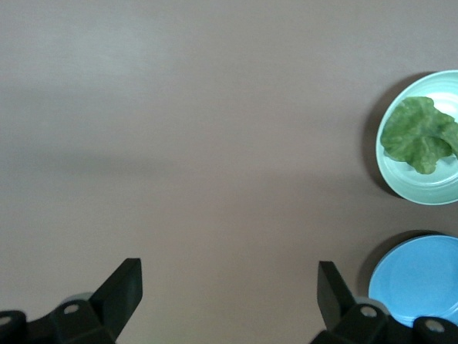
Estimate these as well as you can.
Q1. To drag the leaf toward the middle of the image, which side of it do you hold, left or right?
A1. left

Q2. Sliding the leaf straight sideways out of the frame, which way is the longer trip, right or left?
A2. left

